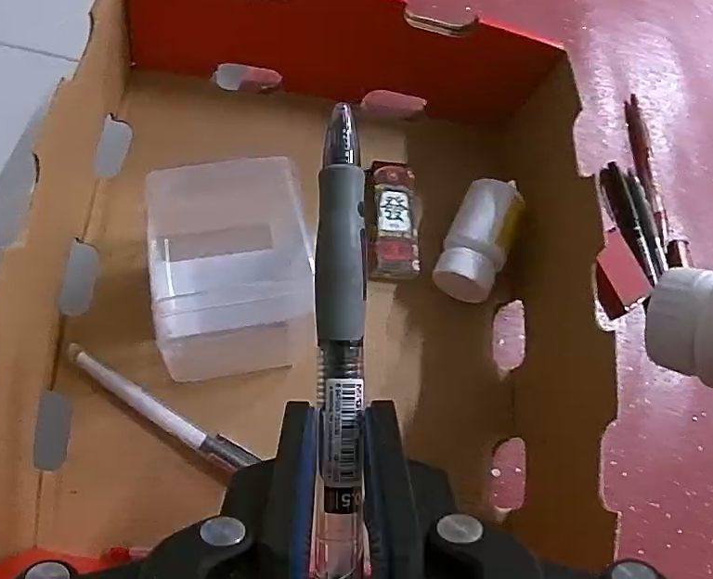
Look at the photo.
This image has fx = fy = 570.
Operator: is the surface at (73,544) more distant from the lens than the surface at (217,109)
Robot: No
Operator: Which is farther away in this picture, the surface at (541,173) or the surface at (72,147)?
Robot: The surface at (541,173)
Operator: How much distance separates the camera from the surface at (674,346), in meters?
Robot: 0.132m
